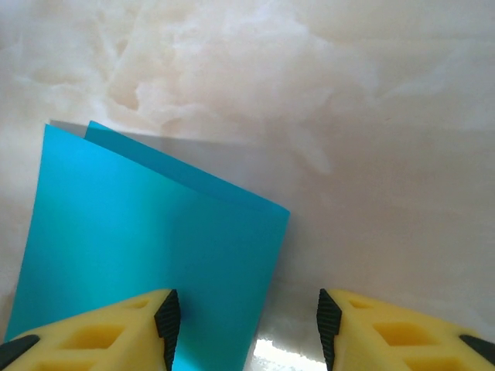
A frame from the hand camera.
TCP delta to the teal paper sheet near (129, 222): Left 4.4 cm; up 1.3 cm; forward 2.7 cm
